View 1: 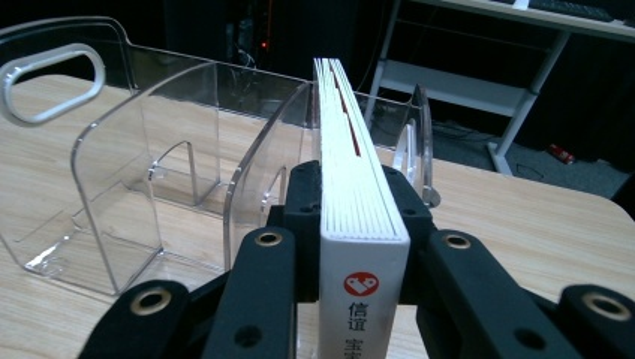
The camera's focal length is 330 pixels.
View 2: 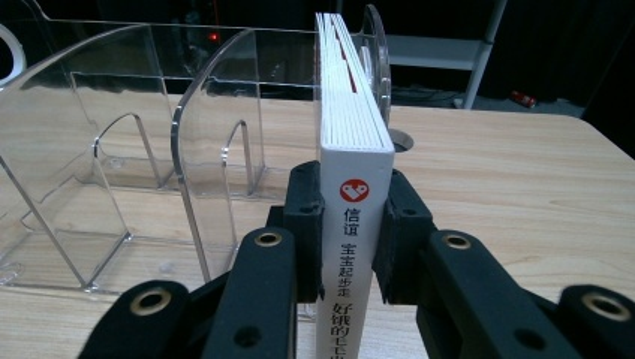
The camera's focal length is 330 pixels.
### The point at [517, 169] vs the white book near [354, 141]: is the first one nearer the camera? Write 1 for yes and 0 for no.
0

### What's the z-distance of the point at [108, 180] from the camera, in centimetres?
28.6 centimetres

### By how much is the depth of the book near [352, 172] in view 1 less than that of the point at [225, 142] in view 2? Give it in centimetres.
9.3 centimetres

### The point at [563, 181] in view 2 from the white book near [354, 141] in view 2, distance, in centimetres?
31.5 centimetres

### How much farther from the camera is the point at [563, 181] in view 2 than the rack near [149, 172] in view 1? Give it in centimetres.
8.6 centimetres

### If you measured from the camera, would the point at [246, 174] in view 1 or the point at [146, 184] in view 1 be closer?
the point at [246, 174] in view 1

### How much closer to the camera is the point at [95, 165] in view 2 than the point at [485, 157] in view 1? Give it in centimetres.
163.7 centimetres

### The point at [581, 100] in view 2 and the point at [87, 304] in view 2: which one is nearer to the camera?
the point at [87, 304] in view 2

